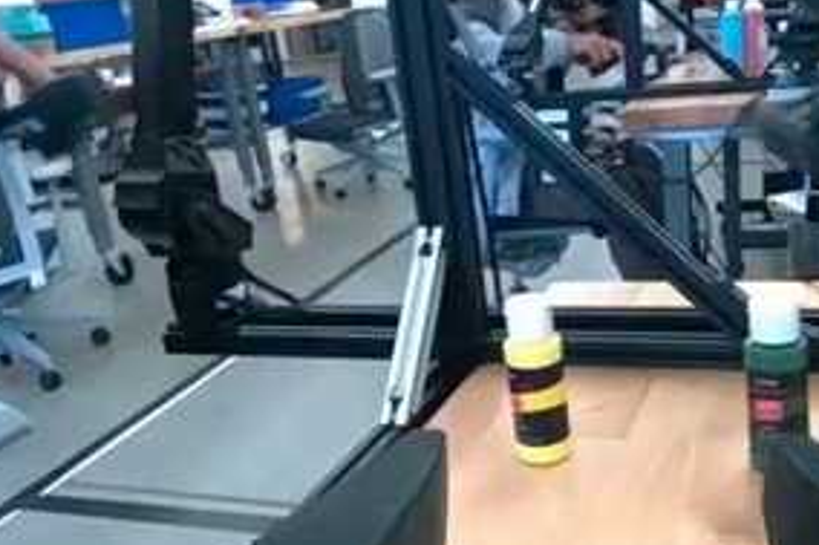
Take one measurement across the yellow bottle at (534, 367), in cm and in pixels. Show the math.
True span ≈ 10.4 cm
Edge pixels: (526, 294), (545, 466)
Span in the image = sqrt((545 - 526)^2 + (466 - 294)^2) = 173 px
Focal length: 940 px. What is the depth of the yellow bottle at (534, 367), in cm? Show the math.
Distance = focal length * true span / span in the image = 940 * 10.4 / 173 = 56.5 cm
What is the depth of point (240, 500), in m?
2.205
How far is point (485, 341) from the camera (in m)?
0.717
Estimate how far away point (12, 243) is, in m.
3.050
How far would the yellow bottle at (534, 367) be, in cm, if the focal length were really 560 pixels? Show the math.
Distance = focal length * true span / span in the image = 560 * 10.4 / 173 = 33.7 cm
